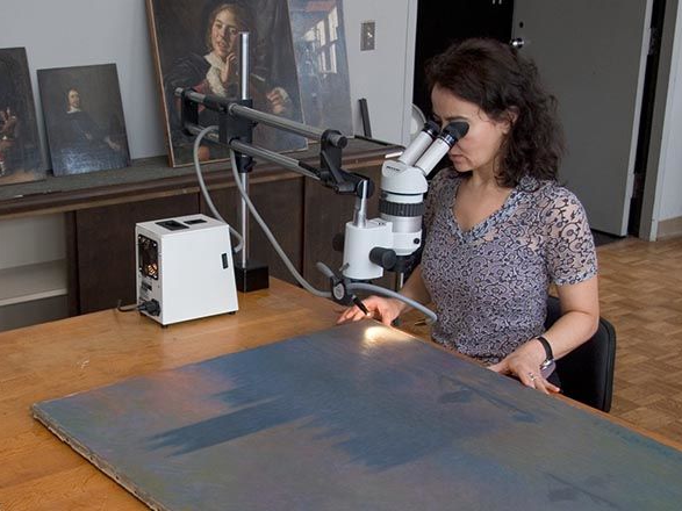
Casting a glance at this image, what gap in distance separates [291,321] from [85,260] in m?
1.15

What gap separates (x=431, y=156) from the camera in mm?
1750

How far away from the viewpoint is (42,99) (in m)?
3.24

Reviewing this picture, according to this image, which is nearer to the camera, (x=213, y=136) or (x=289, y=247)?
(x=213, y=136)

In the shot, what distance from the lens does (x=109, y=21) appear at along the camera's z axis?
340 centimetres

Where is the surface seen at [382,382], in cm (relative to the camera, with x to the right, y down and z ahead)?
(7, 21, 178)

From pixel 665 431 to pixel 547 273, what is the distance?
1397 mm

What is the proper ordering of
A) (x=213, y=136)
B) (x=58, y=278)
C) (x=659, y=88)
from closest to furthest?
1. (x=213, y=136)
2. (x=58, y=278)
3. (x=659, y=88)

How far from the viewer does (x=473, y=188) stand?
7.48 ft

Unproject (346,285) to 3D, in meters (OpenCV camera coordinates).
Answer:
(0.01, 0.05, 1.85)

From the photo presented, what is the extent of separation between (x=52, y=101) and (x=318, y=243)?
1.01m

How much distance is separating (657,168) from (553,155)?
3517 mm

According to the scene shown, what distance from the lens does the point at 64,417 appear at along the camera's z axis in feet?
5.45

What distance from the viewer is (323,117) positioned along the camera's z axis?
3.95 meters

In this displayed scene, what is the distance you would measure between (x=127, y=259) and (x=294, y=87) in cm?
96

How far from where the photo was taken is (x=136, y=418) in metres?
1.65

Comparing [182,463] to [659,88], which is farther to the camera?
[659,88]

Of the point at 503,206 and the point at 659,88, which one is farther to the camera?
the point at 659,88

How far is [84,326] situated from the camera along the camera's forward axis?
82.5 inches

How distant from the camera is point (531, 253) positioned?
2.17 metres

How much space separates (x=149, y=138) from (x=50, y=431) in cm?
204

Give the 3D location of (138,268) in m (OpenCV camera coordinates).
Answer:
(-0.40, 0.03, 2.13)

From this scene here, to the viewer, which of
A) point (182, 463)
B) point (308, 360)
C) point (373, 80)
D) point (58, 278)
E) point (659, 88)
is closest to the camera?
point (182, 463)
